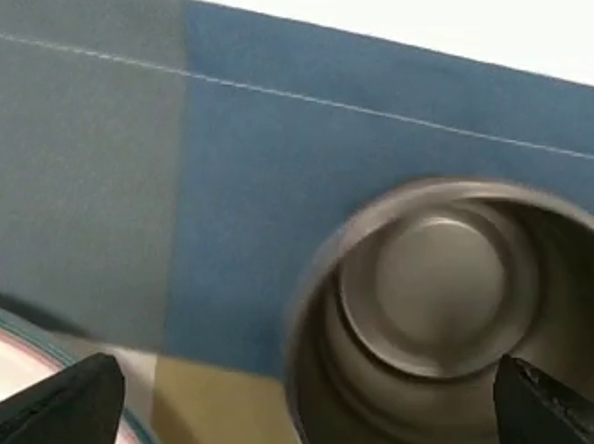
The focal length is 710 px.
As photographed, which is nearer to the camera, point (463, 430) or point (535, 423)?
point (535, 423)

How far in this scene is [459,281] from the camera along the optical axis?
0.217 metres

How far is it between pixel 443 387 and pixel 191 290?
8.6 cm

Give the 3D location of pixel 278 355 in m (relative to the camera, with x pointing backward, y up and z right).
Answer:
(-0.227, -0.044, -0.006)

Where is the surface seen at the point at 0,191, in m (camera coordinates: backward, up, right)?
(-0.229, 0.009, -0.093)

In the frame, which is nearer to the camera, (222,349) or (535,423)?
(535,423)

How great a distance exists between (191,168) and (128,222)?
1.05 inches

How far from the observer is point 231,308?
22.6cm

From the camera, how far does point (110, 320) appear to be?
231 mm

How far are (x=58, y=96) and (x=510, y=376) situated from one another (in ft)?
0.520

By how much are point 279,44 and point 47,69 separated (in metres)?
0.071

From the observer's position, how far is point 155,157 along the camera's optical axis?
0.222 metres

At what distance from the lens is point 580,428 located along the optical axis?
10.0 cm

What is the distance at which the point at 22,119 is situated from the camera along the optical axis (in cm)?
22.5

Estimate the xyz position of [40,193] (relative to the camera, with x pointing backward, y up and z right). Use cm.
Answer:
(-22.8, 0.8, -8.0)

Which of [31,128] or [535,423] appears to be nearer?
[535,423]

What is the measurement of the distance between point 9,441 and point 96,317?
13.4cm

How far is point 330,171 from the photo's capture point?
0.217m

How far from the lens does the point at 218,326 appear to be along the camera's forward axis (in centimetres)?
22.7

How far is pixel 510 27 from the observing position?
206 millimetres

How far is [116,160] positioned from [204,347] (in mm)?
65
